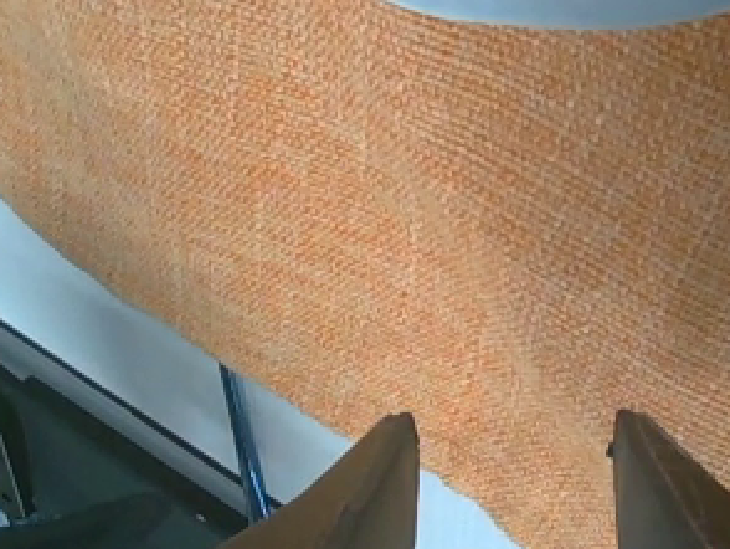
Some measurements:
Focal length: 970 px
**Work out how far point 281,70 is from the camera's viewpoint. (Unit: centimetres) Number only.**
20.6

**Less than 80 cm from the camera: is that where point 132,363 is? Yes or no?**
yes

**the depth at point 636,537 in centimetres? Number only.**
11.6

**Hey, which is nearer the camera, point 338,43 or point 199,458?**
point 338,43

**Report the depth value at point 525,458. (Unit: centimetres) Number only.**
20.9

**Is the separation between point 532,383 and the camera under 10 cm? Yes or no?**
no

